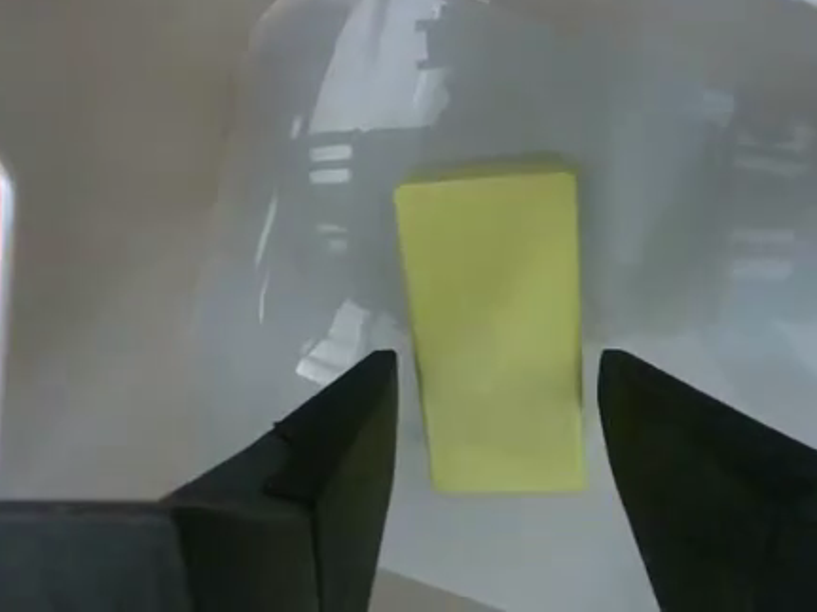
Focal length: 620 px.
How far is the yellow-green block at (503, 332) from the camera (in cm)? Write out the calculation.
True size: about 2.7 cm
Edges: (412, 337), (579, 329)
Apparent size = sqrt((579 - 412)^2 + (337 - 329)^2) = 167 px
Distance = focal length * true size / apparent size = 620 * 2.7 / 167 = 10.0 cm
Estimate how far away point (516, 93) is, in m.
0.12
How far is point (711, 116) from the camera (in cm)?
11.4
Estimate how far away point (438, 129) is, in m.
0.12
